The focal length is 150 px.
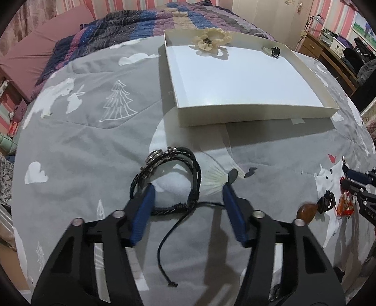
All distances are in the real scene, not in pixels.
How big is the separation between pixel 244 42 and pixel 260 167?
301 millimetres

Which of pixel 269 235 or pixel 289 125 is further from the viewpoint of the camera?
pixel 289 125

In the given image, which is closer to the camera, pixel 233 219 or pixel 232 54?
pixel 233 219

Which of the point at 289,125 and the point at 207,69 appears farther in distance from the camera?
the point at 207,69

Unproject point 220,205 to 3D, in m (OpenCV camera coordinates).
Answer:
(0.030, 0.049, 0.130)

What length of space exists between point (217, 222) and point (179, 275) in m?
0.06

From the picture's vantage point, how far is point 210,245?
0.373 ft

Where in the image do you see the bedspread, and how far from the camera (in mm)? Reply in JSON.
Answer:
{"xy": [81, 130], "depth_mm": 155}

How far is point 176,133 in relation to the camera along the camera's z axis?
159 millimetres

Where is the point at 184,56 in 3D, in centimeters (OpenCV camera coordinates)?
(-0.8, -17.6, 22.5)

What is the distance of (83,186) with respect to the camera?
0.418 feet

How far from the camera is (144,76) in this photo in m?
0.20

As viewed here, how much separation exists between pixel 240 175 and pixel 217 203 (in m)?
0.04

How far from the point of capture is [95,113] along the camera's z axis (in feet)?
0.55

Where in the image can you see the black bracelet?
[171,181]

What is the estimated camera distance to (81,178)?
0.13 metres

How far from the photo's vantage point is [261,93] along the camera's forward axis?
195 mm

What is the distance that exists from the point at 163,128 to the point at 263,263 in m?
0.15

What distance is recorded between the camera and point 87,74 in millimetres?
207
